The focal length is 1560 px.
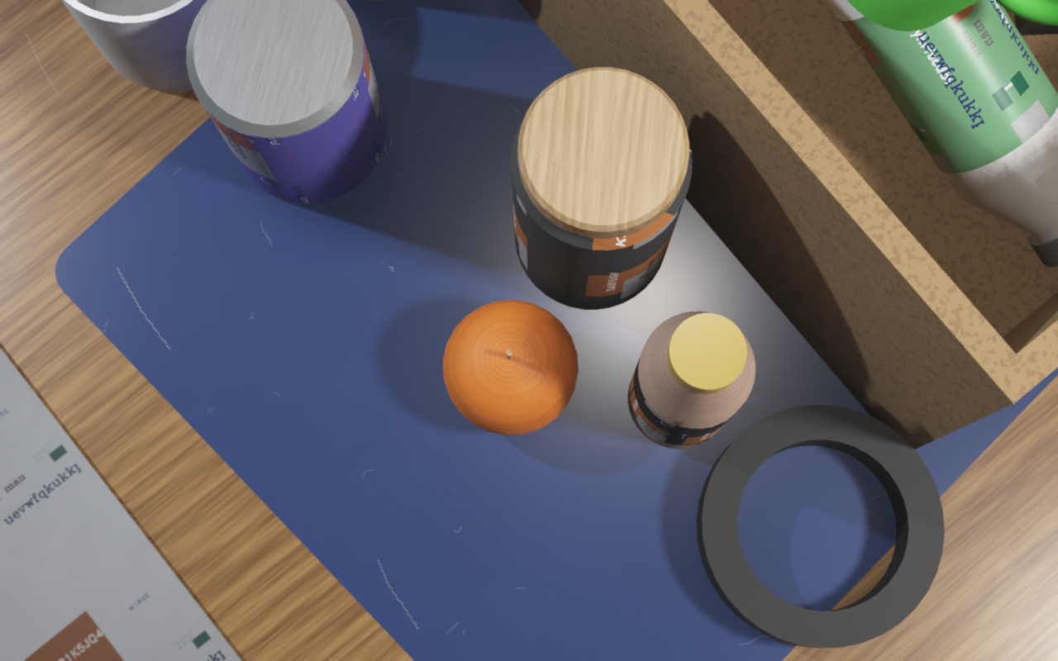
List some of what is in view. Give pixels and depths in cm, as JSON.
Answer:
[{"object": "jar", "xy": [598, 186], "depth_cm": 59.9}]

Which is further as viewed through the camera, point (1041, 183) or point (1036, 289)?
point (1036, 289)

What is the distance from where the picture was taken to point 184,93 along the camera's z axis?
2.488 ft

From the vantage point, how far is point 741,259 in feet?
2.413

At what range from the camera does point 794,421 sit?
70.3 centimetres

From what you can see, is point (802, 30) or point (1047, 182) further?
point (802, 30)

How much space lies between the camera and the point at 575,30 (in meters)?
0.715

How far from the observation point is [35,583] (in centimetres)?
155.0

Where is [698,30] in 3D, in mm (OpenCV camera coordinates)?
(63, -112, 583)

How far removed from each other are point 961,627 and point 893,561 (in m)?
0.043

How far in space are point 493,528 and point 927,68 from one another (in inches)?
11.02

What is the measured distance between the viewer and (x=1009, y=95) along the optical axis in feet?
2.189

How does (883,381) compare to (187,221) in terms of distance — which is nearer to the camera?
(883,381)

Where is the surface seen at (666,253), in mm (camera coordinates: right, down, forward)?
(65, -37, 742)

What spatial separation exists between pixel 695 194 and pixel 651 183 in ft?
0.434

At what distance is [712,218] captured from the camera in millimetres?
731

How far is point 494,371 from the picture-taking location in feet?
2.218

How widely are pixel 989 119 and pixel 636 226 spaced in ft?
0.587
